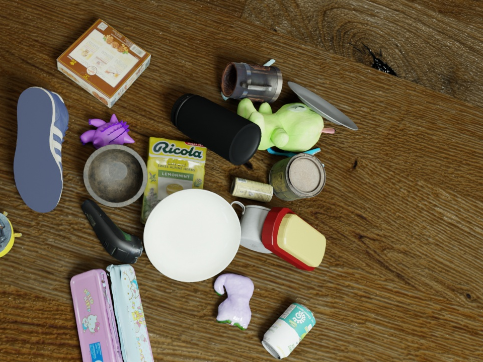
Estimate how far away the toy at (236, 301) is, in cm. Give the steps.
Edge pixels: (234, 274), (234, 325)
Physical span across the view ≈ 9.8 cm
Span in pixels = 325 - 274 = 51 px
Focal length ≈ 460 px
Depth = focal length · physical span / span in pixels = 460 · 9.8 / 51 = 88.4 cm
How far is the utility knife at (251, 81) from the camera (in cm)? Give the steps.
Edge pixels: (221, 82), (281, 81)
Physical span across the view ≈ 13.8 cm
Span in pixels = √((281 - 221)² + (82 - 81)²) = 60 px
Depth = focal length · physical span / span in pixels = 460 · 13.8 / 60 = 105.8 cm
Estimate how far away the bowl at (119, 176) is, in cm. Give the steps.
Edge pixels: (83, 176), (147, 176)
Physical span across the view ≈ 12.4 cm
Span in pixels = 147 - 83 = 64 px
Depth = focal length · physical span / span in pixels = 460 · 12.4 / 64 = 89.1 cm
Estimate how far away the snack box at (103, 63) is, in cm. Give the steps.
Edge pixels: (75, 41), (132, 84)
Physical span across the view ≈ 15.3 cm
Span in pixels = √((132 - 75)² + (84 - 41)²) = 71 px
Depth = focal length · physical span / span in pixels = 460 · 15.3 / 71 = 99.1 cm
